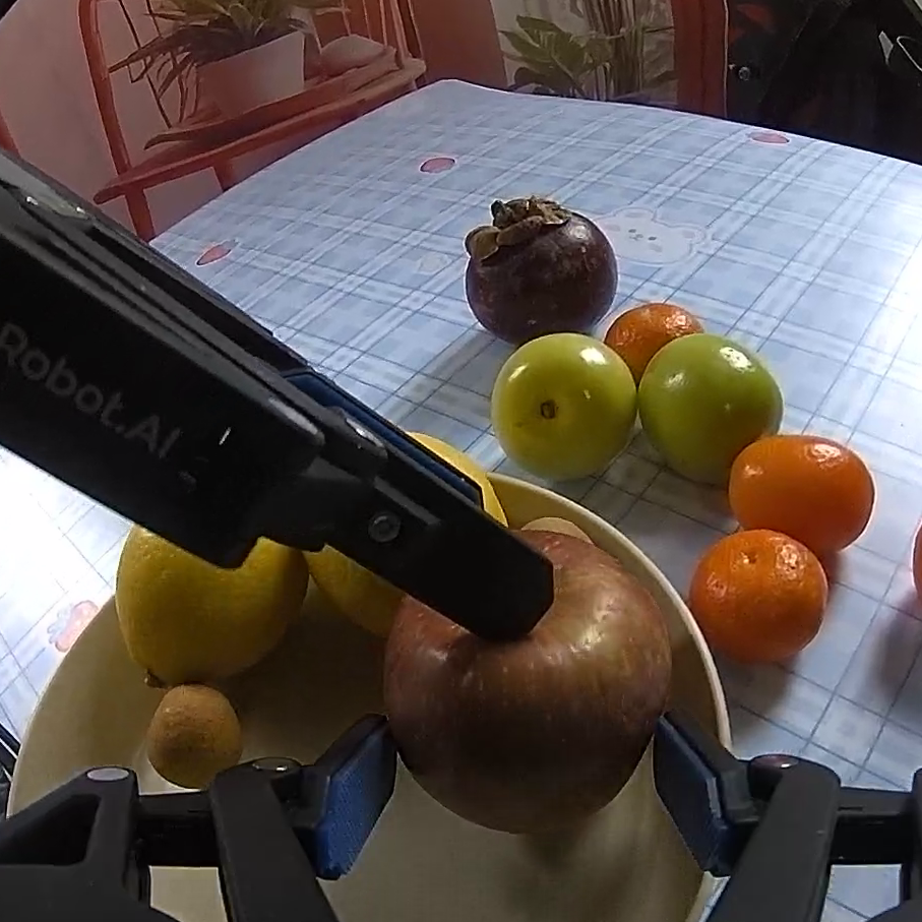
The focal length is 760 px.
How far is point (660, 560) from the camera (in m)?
0.227
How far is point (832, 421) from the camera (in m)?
0.252
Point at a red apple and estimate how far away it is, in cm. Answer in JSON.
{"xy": [527, 689], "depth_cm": 11.5}
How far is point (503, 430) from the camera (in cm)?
23.9
